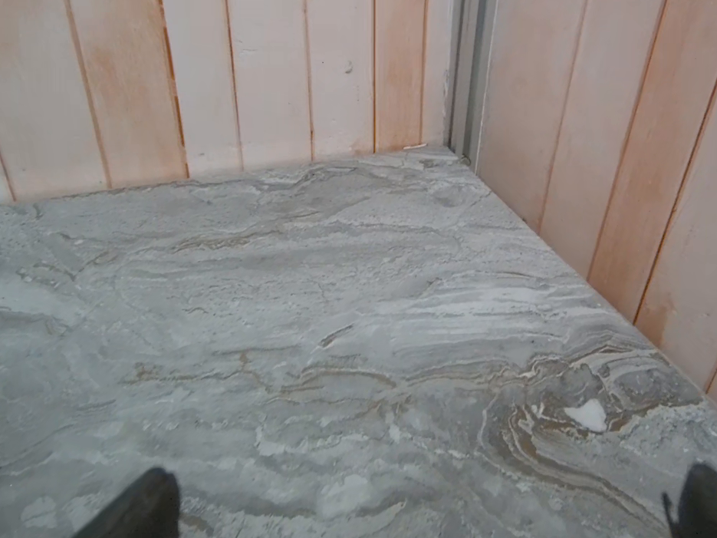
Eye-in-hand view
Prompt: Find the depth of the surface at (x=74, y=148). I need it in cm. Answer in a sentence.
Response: The z-distance from the camera to the surface at (x=74, y=148) is 47.0 cm.

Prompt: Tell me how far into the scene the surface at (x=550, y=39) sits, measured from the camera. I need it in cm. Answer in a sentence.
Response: The surface at (x=550, y=39) is at a depth of 41.1 cm.

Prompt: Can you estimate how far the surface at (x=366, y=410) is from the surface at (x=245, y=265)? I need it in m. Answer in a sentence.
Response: distance from the surface at (x=245, y=265) to the surface at (x=366, y=410) is roughly 0.144 m

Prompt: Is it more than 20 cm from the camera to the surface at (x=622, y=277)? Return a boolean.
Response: true

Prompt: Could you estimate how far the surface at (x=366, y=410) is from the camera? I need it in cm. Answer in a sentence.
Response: In this image, the depth of the surface at (x=366, y=410) is roughly 27.8 cm.

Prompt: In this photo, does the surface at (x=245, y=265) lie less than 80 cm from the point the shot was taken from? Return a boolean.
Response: true

